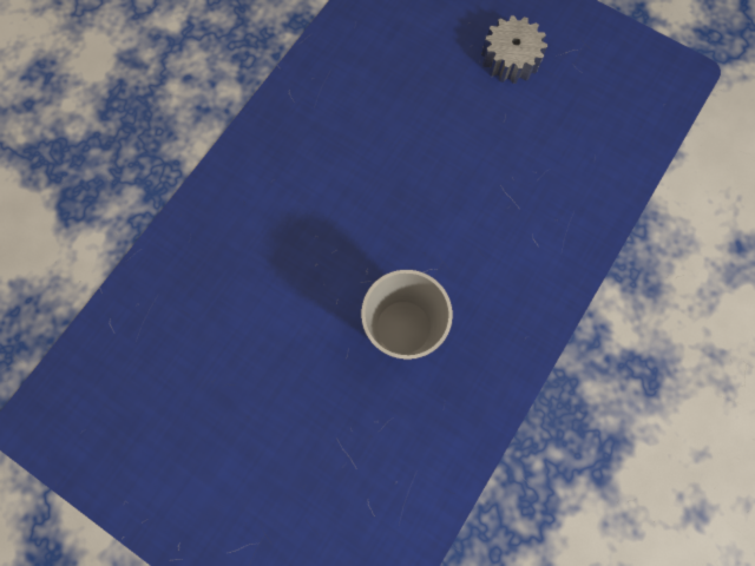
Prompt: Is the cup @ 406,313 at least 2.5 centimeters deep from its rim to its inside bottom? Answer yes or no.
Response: yes

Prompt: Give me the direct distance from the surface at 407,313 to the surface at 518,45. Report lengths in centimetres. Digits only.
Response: 21.5

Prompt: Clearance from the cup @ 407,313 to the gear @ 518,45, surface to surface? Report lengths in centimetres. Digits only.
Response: 18.2

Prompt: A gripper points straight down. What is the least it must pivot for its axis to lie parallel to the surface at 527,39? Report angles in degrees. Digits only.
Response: 90

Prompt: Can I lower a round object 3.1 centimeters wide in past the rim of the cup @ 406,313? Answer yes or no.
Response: yes

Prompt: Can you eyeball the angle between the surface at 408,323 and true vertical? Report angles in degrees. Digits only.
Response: 90

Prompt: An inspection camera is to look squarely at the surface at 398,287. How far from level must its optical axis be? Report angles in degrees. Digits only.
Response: 8

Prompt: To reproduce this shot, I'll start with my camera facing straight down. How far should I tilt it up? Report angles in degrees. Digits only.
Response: 14

